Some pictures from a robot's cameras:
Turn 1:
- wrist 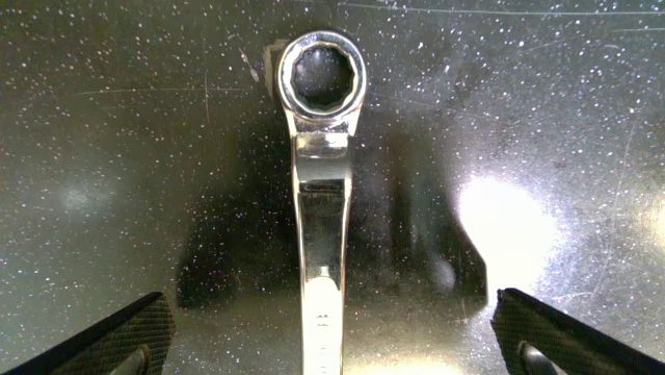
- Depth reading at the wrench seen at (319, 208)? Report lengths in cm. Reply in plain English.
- The wrench seen at (319, 208) is at a depth of 9 cm.
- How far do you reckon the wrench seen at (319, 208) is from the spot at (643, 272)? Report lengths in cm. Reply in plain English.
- The distance from the wrench seen at (319, 208) to the spot at (643, 272) is 10 cm.
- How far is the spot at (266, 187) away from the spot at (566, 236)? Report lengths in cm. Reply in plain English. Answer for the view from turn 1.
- A string stretched from the spot at (266, 187) to the spot at (566, 236) would measure 9 cm.
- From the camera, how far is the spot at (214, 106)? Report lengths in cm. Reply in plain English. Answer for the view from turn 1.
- The distance from the camera to the spot at (214, 106) is 9 cm.
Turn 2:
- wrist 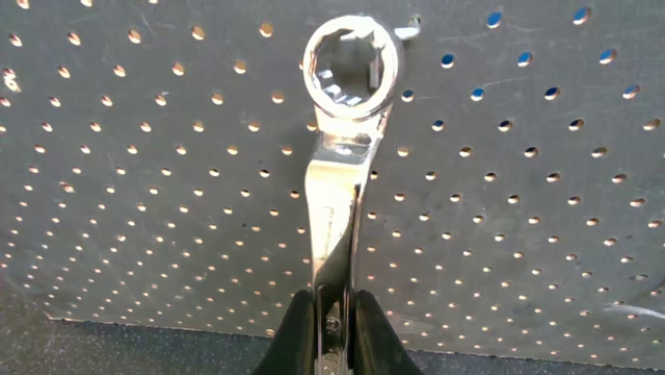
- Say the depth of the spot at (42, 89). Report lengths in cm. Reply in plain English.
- From where the picture was taken, the spot at (42, 89) is about 15 cm away.
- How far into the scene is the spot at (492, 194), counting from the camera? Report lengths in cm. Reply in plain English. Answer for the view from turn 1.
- The distance between the lens and the spot at (492, 194) is 10 cm.
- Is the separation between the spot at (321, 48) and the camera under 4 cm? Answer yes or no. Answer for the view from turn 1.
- No
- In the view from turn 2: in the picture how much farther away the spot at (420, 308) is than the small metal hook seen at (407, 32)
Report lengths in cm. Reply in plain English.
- Measured from the camera, the spot at (420, 308) sits behind the small metal hook seen at (407, 32) by 11 cm.
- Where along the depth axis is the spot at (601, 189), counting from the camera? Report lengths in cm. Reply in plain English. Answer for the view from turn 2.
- By my estimate, the spot at (601, 189) is 15 cm from the camera.
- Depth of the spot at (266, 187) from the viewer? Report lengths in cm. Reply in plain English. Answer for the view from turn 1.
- The spot at (266, 187) sits 10 cm from the camera.
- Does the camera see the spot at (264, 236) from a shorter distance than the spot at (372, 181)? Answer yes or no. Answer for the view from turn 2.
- No
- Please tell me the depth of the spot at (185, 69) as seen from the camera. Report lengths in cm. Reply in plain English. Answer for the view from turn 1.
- The distance from the camera to the spot at (185, 69) comes out to 9 cm.
